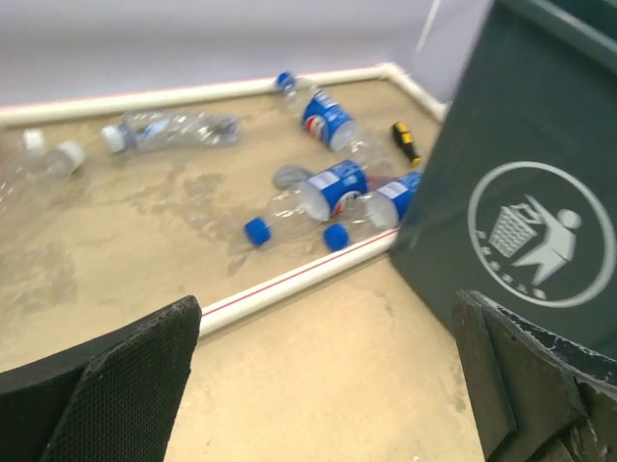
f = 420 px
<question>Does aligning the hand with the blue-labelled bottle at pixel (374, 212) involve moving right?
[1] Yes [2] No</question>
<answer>[1] Yes</answer>
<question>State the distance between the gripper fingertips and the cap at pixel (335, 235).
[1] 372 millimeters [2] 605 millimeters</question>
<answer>[1] 372 millimeters</answer>
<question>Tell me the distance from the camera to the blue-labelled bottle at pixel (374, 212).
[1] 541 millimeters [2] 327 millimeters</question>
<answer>[1] 541 millimeters</answer>
